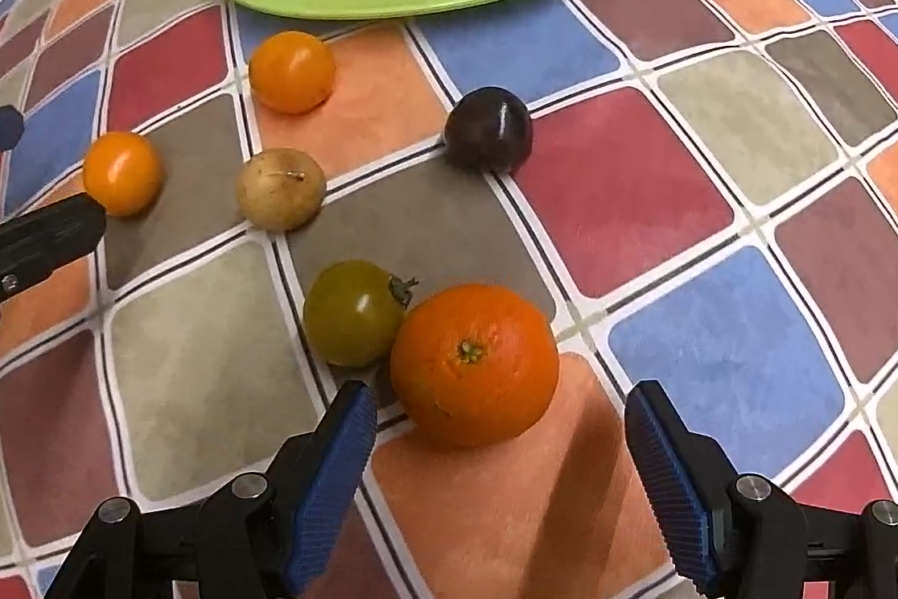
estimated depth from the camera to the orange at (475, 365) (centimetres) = 10.6
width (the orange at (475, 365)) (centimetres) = 4.0
